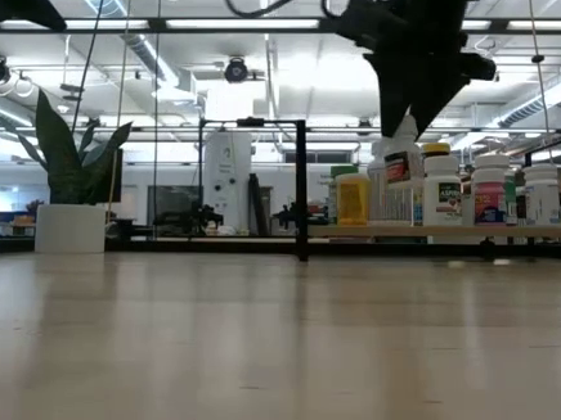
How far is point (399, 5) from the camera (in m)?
0.394
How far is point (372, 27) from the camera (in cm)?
32.6
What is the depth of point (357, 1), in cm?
41.0
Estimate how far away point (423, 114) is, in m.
0.413
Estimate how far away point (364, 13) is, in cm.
33.3
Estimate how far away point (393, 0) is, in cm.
39.4
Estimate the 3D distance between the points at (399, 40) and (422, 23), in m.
0.055
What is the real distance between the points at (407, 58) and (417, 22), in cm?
4.7
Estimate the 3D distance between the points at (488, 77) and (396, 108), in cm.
11.3
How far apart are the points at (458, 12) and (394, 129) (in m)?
0.114
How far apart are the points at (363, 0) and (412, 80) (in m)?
0.101
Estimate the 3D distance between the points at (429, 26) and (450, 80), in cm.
6.0
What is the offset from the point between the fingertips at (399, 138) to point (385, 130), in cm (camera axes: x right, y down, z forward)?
-1.7, -0.6, -1.3
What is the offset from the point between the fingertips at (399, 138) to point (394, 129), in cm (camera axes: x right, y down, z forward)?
-1.1, -0.6, -2.0
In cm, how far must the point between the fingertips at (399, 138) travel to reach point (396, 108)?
3.9
